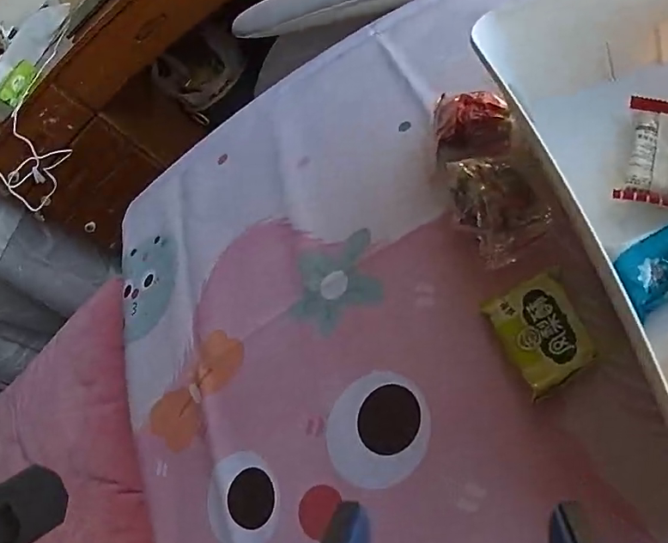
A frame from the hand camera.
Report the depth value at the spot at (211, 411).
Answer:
I'd say 14.8 in.
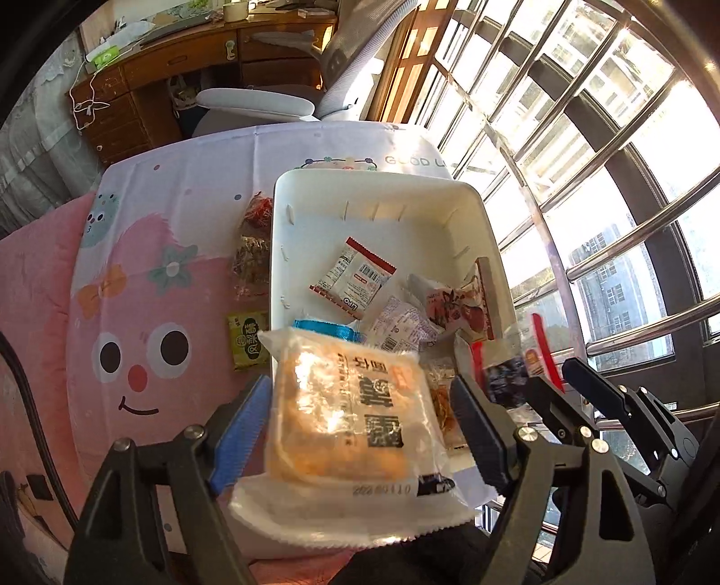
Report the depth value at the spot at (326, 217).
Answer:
I'd say 13.8 in.
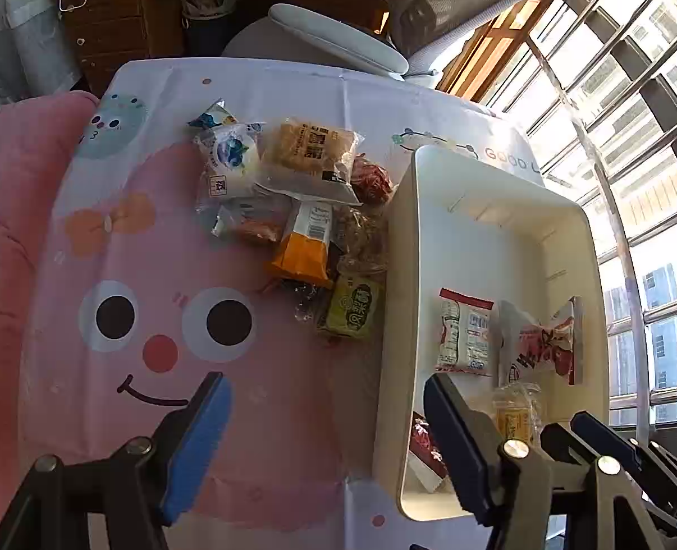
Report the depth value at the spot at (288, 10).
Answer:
I'd say 15.7 in.
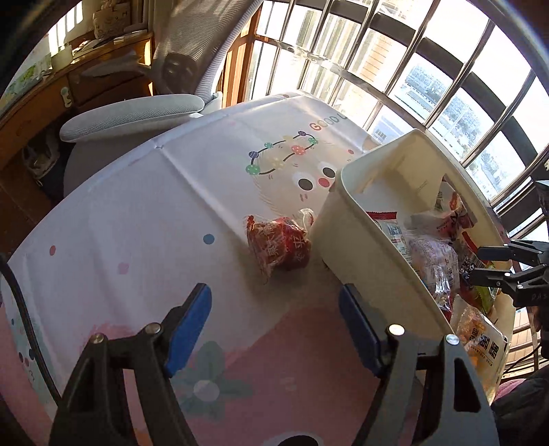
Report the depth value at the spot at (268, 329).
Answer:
I'd say 6.5 in.
